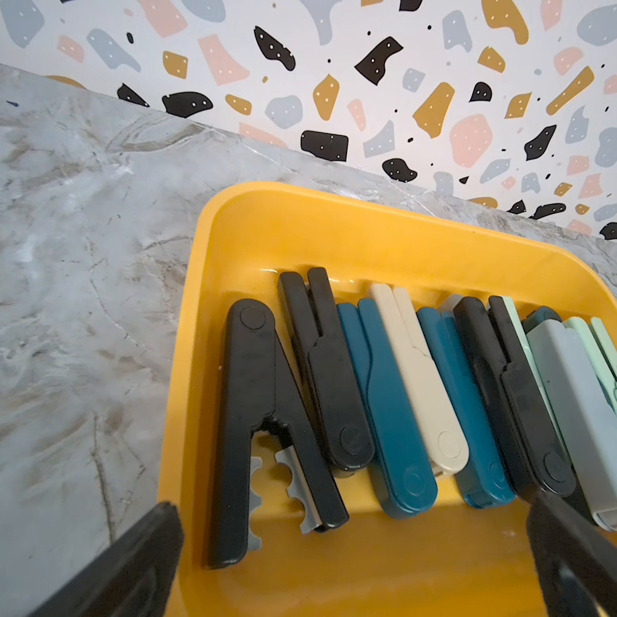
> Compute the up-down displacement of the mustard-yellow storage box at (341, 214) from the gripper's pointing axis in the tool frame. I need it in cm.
up: 4.0cm
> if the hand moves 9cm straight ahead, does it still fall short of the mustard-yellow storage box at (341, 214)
yes
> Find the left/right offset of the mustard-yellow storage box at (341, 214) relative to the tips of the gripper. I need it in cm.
left: 0.5cm
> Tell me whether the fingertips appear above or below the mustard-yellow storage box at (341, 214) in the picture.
below
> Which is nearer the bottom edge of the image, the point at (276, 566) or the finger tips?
the point at (276, 566)
